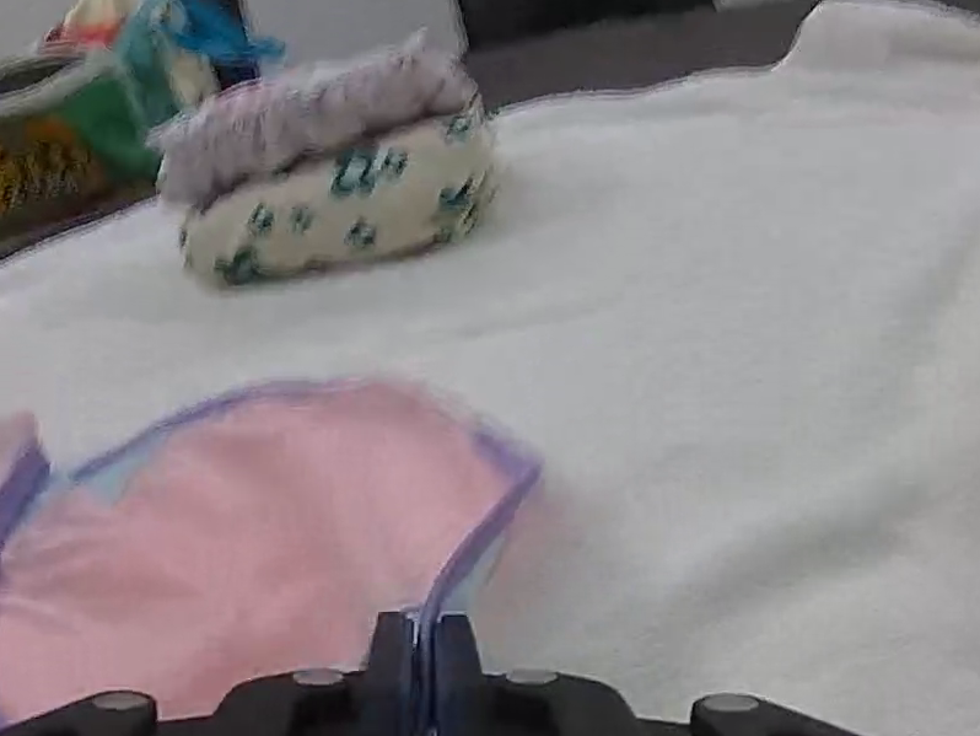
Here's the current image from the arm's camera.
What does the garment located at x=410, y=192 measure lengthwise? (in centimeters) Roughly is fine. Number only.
17

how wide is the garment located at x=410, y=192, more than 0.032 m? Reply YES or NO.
YES

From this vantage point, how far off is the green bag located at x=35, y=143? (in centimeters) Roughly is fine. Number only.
72

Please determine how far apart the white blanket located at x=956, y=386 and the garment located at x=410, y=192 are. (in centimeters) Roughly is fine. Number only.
27

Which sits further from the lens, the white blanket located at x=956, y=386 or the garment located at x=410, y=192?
garment

